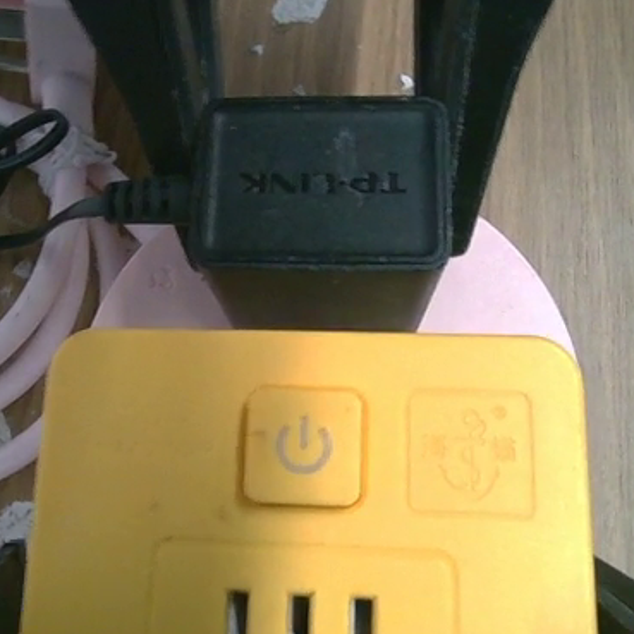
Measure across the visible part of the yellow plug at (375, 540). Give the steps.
Actual size ≈ 5.6 cm
Edges: (31, 540), (590, 540)
Apparent size = 590 - 31 = 559 px
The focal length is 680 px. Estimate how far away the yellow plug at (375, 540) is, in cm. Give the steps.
Depth = focal length × actual size / apparent size = 680 × 5.6 / 559 = 6.8 cm
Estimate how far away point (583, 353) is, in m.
0.159
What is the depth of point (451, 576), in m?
0.065
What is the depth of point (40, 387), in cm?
16.7
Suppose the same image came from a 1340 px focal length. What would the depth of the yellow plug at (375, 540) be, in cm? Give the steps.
Depth = focal length × actual size / apparent size = 1340 × 5.6 / 559 = 13.4 cm
